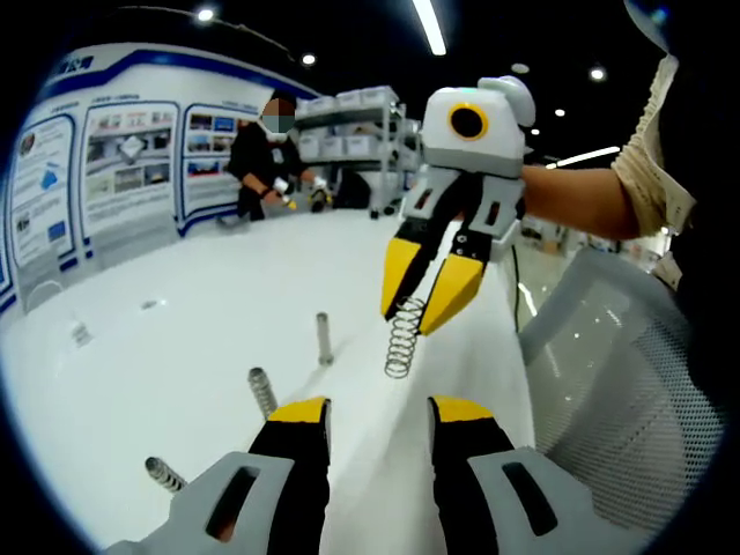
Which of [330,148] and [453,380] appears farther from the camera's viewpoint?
[330,148]

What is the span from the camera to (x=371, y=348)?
10.88 inches

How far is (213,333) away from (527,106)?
0.410 meters

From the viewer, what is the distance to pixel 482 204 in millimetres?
146

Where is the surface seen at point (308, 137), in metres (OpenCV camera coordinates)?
(-0.753, -1.686, 2.415)

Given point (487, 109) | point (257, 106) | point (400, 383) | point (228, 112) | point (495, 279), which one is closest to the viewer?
point (487, 109)

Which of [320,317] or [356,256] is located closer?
[320,317]

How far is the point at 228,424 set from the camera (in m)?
0.156

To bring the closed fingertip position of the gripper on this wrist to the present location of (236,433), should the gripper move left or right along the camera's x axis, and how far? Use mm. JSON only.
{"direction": "left", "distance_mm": 116}

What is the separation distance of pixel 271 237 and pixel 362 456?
0.823 metres

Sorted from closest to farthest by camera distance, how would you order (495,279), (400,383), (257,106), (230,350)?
(400,383), (230,350), (495,279), (257,106)

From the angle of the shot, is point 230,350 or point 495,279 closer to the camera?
point 230,350

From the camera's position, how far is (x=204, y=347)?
0.244 meters

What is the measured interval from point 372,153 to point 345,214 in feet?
4.206

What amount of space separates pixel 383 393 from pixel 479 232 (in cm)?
16.2

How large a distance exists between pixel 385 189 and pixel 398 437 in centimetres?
239.1

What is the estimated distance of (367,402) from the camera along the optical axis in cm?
20.0

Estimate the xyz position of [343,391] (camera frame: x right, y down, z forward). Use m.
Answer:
(-0.027, 0.101, 0.212)

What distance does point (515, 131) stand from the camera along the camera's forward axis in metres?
0.121

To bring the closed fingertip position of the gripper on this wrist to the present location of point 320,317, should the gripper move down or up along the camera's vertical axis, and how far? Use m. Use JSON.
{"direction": "up", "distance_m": 0.026}

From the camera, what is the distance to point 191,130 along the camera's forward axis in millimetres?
1403

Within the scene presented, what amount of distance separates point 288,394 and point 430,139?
246mm

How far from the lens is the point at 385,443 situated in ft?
0.527

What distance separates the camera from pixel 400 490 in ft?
0.397

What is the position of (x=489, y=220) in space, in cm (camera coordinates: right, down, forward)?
(7.4, -4.0, 14.1)

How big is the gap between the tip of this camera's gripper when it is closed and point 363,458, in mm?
78

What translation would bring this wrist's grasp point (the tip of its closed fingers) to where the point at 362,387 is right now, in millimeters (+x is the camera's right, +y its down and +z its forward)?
(-14, 41, 102)
